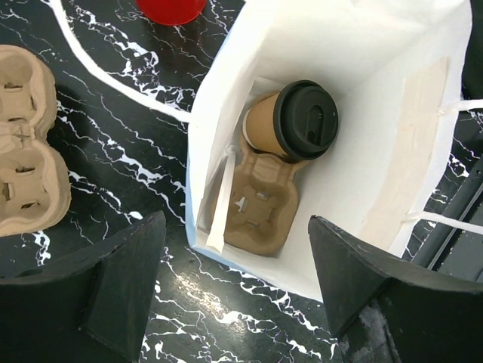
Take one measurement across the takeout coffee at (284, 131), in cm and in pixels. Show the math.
Physical size ~ 11.4 cm
Endpoints: (254, 148), (335, 103)
Apparent size = sqrt((335 - 254)**2 + (148 - 103)**2) = 93 px
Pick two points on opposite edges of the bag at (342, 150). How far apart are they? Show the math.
Physical size ~ 15.7 cm
Endpoints: (189, 150), (450, 150)
Apparent size = 450 - 189 = 261 px
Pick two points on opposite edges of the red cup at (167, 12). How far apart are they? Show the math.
Physical size ~ 8.2 cm
Endpoints: (143, 12), (200, 12)
Apparent size = 200 - 143 = 57 px
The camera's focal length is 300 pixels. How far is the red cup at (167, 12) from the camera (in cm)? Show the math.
Distance = focal length * physical size / apparent size = 300 * 8.2 / 57 = 43.2 cm
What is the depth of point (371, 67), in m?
0.281
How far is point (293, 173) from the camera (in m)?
0.375
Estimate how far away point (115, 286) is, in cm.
9.0
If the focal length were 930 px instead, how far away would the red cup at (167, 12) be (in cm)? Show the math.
Distance = focal length * physical size / apparent size = 930 * 8.2 / 57 = 133.8 cm
